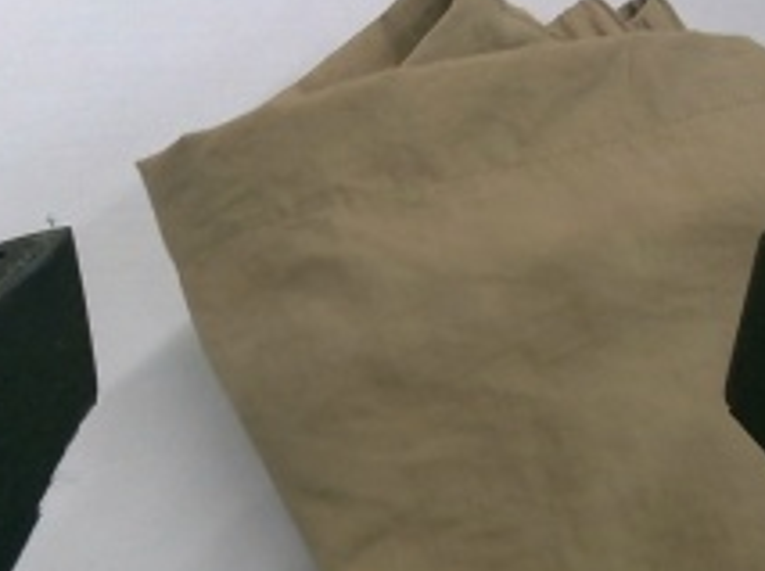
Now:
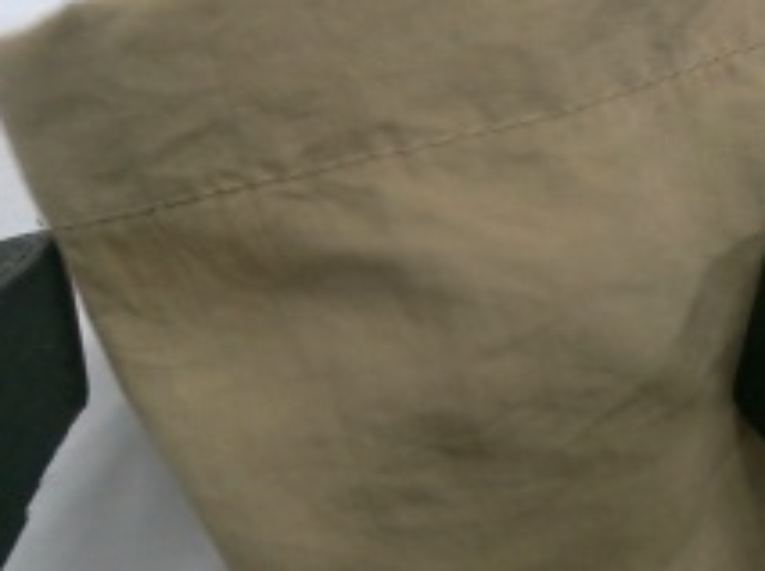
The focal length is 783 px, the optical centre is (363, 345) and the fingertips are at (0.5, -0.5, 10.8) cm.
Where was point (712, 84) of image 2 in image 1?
[571, 163]
